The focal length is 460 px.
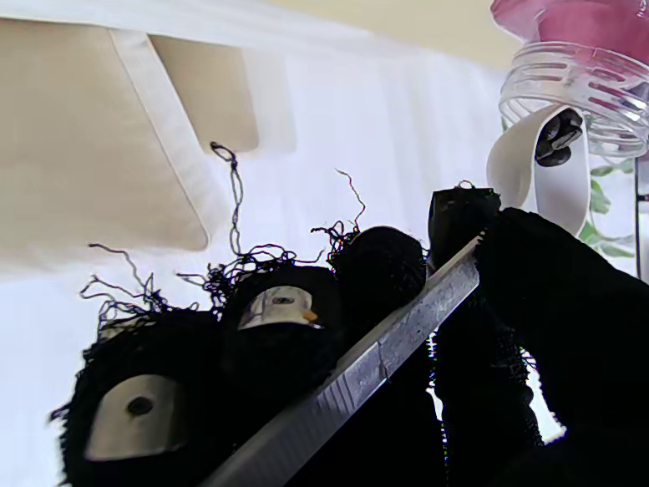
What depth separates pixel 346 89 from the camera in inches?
22.82

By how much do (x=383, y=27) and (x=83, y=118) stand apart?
372 mm

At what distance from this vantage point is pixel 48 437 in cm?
38.2

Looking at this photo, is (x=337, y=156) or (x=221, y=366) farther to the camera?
(x=337, y=156)

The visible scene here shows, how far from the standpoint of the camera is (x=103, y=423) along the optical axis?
0.205 ft

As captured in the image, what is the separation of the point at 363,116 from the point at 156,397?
1.847 feet

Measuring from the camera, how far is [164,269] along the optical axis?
0.44m

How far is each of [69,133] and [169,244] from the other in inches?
4.82

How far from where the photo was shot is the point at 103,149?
0.42 metres

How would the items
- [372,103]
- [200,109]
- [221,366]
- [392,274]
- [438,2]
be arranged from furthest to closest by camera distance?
[372,103], [438,2], [200,109], [392,274], [221,366]

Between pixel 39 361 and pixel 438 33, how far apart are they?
581 mm

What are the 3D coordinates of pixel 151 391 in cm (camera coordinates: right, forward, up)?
(-2.3, 6.5, -2.0)

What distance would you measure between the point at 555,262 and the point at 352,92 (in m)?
0.55

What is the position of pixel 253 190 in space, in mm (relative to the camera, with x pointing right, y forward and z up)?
(-72, 492, 56)

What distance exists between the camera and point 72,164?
40.8cm

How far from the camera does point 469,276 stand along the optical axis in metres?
0.10

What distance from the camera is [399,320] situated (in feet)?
0.28

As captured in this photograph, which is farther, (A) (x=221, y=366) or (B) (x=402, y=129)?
(B) (x=402, y=129)

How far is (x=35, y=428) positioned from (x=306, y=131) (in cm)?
37.2

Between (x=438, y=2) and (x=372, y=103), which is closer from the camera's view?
(x=438, y=2)

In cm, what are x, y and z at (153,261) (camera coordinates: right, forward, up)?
(-15.1, 43.2, -1.6)

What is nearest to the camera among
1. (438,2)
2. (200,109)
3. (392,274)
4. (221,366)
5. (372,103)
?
(221,366)

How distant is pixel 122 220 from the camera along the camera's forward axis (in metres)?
0.42
